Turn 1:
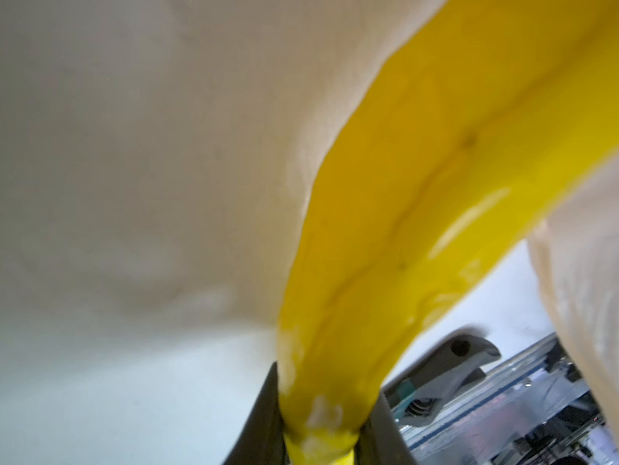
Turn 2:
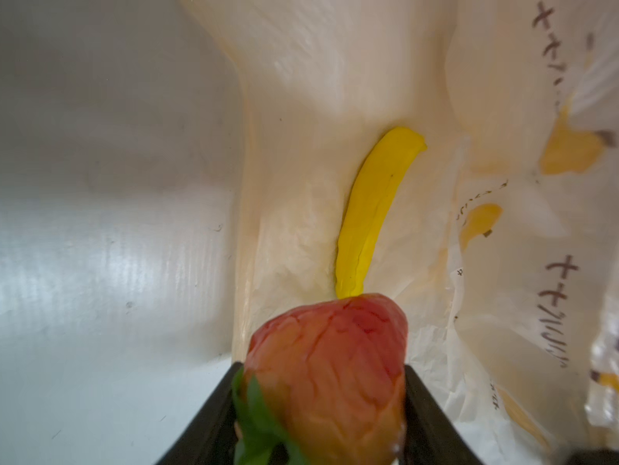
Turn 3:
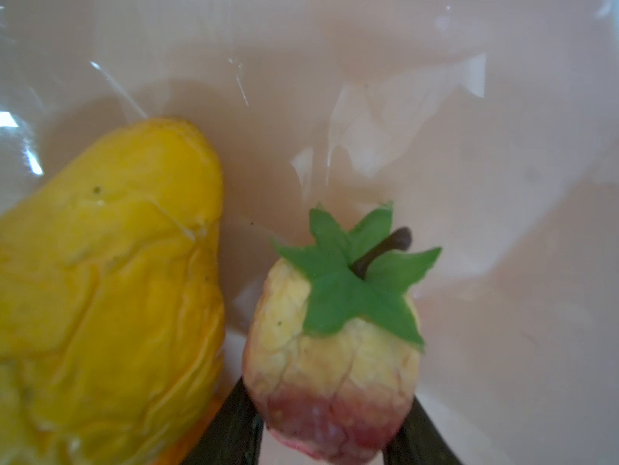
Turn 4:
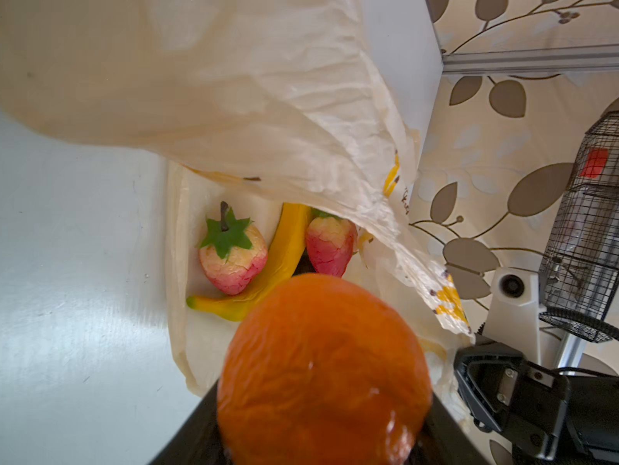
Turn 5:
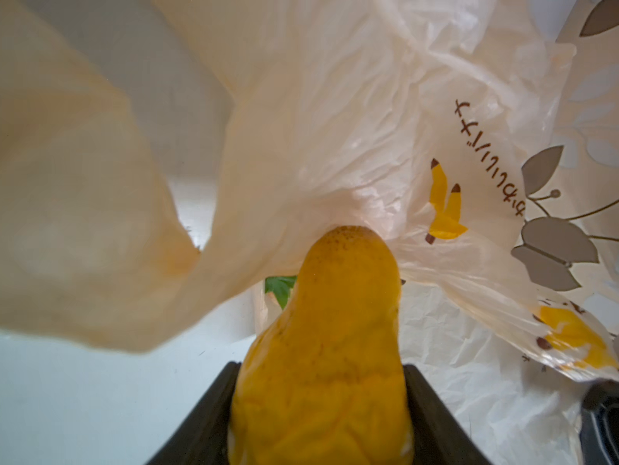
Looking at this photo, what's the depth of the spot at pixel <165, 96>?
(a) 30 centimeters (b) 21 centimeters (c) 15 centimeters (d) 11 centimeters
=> d
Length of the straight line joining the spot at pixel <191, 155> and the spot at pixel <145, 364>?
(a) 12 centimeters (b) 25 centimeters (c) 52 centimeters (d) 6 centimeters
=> a
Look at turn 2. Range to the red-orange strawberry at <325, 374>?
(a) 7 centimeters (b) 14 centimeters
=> a
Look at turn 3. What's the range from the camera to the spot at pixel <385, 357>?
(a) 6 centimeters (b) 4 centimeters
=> a
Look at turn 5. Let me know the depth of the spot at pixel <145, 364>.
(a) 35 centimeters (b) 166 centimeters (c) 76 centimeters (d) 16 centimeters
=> d
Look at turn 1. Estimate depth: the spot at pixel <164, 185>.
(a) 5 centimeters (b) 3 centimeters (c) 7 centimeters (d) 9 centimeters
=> c
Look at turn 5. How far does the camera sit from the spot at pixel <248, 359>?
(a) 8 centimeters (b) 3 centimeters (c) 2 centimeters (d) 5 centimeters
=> a
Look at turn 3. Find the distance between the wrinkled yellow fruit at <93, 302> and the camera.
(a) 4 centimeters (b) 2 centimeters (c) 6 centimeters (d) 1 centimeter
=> c
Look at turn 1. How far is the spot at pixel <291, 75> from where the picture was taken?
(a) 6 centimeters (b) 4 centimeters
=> a
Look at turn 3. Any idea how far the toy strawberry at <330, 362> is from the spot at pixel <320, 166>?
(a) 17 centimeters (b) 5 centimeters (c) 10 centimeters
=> b
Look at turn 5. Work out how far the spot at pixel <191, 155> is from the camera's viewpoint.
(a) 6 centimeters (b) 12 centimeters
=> b
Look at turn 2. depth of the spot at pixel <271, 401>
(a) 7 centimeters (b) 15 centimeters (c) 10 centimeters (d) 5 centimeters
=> a
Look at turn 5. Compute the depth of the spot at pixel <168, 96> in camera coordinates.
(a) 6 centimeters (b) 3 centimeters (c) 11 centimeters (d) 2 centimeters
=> c
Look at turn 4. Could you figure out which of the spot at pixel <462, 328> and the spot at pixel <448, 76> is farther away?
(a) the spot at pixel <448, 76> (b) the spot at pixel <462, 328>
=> a
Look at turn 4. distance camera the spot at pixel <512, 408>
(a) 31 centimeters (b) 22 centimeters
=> b
